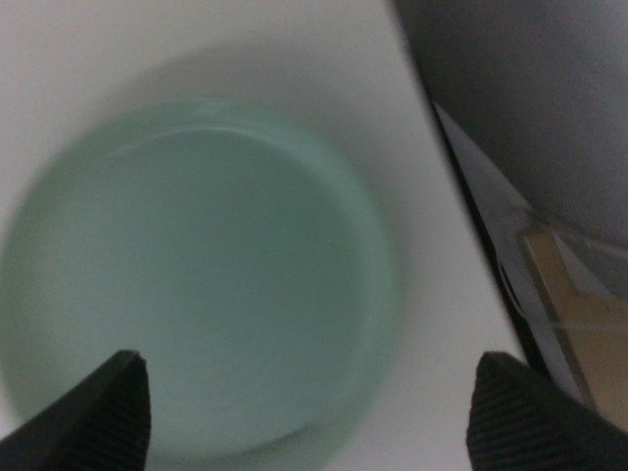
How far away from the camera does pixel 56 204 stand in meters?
0.269

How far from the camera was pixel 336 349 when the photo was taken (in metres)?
0.266

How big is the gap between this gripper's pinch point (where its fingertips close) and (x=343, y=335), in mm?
148

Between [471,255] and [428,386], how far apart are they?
0.201ft

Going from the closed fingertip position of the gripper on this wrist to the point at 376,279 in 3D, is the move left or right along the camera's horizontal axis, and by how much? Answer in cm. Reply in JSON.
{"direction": "right", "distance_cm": 3.0}

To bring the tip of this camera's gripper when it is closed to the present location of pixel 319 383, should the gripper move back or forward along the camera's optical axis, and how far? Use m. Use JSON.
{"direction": "forward", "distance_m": 0.145}

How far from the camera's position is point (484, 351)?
0.268m

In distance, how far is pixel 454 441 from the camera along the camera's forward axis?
0.265 metres

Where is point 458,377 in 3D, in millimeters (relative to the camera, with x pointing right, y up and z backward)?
(63, -63, -267)

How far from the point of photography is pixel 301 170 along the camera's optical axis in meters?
0.272

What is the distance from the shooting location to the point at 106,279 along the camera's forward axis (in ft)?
0.887

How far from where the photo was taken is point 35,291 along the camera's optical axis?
0.875 ft

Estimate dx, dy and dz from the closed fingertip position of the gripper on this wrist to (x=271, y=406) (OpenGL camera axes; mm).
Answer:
(-17, -44, -144)

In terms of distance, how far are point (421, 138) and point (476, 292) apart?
2.90 inches

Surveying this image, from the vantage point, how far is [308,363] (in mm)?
265

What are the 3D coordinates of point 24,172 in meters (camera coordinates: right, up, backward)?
(-0.140, 0.031, -0.278)

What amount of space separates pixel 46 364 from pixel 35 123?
0.116m

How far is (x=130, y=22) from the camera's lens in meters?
0.281

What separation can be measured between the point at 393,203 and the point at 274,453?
0.409ft

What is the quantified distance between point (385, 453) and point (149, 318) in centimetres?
12.2

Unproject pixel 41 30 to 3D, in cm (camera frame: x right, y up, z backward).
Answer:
(-13.4, 10.1, -28.3)

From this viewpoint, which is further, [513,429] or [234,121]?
[234,121]

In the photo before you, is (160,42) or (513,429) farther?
(160,42)

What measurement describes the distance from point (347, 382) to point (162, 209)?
0.115 metres
